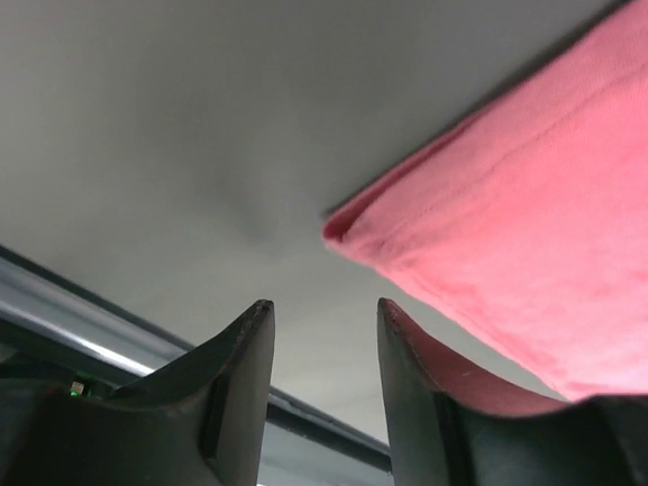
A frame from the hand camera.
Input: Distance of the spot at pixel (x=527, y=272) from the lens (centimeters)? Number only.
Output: 16.9
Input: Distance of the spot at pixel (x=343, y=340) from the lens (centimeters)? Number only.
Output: 21.8
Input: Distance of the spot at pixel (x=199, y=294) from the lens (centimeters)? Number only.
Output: 18.5
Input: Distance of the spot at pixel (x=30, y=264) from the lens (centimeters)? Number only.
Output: 16.8
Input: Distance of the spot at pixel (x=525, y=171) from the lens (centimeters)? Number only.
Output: 13.0
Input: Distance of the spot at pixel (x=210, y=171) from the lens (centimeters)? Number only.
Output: 13.2
